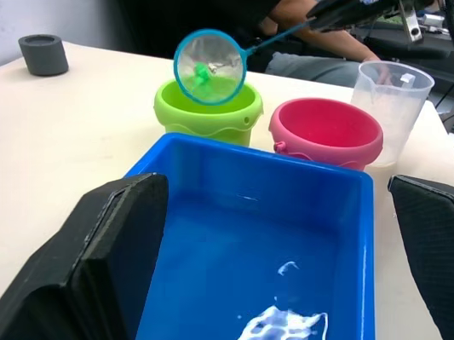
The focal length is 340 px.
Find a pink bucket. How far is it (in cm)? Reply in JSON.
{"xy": [324, 130], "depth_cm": 40.4}
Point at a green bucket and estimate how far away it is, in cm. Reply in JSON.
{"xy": [229, 122], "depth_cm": 34.1}
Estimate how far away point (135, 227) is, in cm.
7.1
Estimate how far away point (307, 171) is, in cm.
30.4
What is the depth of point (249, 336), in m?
0.238
